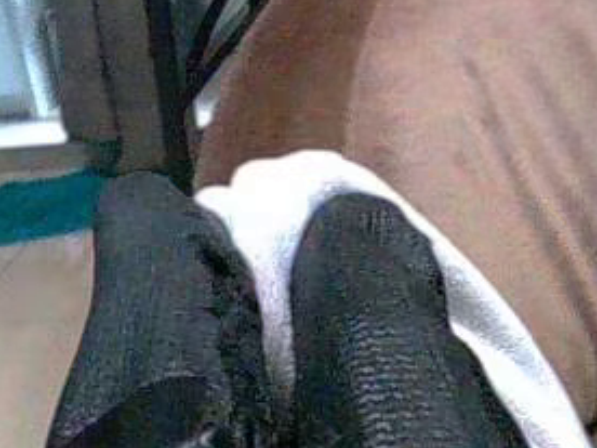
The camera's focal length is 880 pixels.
Tell me the distance from the viewpoint to the point at (176,249).
79mm

Given the point at (472,236) and the point at (202,301), return the one farther from the camera.
the point at (472,236)

Which is nearer to the camera, would you say: the point at (561,182) or the point at (297,319)?
the point at (297,319)

Depth to the point at (232,364), please.
67mm

Give me the depth of the point at (288,351).
75mm

Judging from the image, how far is the point at (176,249) from the point at (297,319)?
13mm

